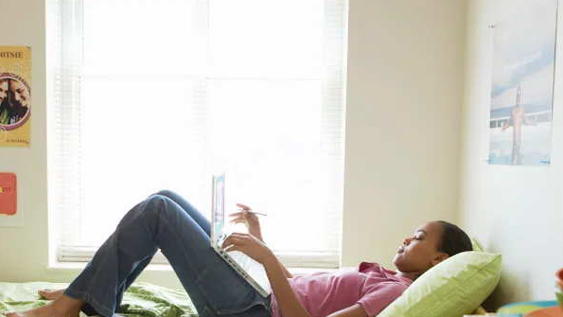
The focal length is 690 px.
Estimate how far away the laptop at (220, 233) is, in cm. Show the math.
Edge pixels: (215, 174), (266, 297)
Real size ≈ 41.8 cm
Size in pixels = √((266 − 215)² + (297 − 174)²) = 133 px
Depth = focal length × real size ÷ size in pixels = 690 × 41.8 ÷ 133 = 216.9 cm
